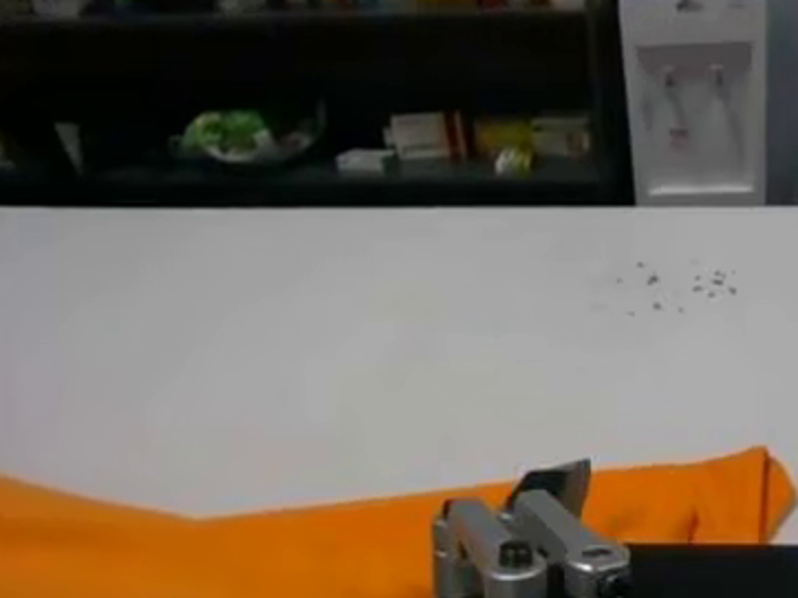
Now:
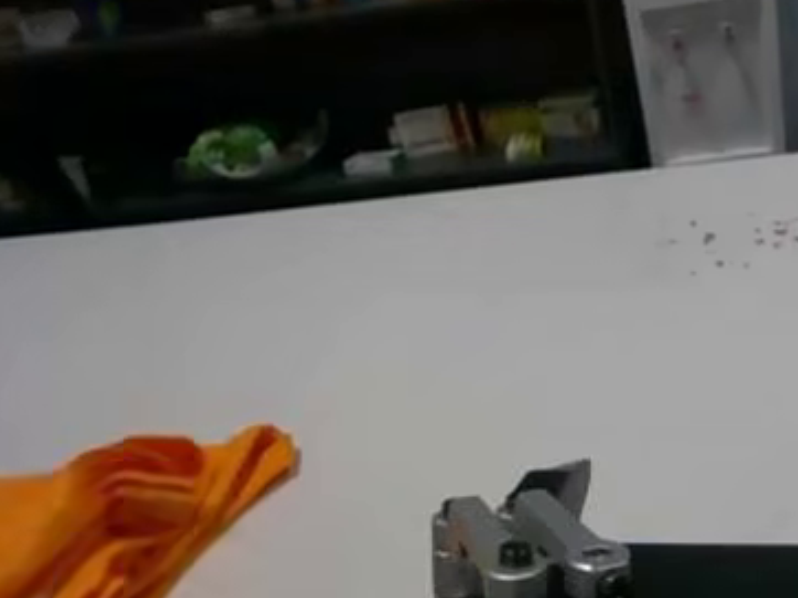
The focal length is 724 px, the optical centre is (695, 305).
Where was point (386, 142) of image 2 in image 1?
[381, 142]
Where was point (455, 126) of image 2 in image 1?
[449, 134]
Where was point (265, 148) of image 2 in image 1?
[261, 136]
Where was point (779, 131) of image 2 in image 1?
[760, 173]
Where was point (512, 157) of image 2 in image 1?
[501, 170]
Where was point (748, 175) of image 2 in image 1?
[701, 224]
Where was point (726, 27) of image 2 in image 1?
[717, 70]
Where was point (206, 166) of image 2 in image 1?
[200, 147]
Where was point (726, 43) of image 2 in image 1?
[716, 84]
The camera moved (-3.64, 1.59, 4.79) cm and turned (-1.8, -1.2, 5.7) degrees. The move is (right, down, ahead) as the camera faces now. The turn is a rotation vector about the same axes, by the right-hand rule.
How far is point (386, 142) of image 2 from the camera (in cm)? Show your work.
Match in image 1: (381, 142)
Lens distortion: small
With the camera's turn undone = (381, 142) rotated by (1.8, 1.2, -5.7) degrees = (381, 151)
Shift in y = 151 - 142 = 9 px, too small to triangulate
Depth ≈ 197.3 cm
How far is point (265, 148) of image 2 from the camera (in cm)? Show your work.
Match in image 1: (261, 136)
Lens distortion: small
With the camera's turn undone = (261, 136) rotated by (1.8, 1.2, -5.7) degrees = (263, 157)
Shift in y = 157 - 148 = 9 px, too small to triangulate
Depth ≈ 172.1 cm
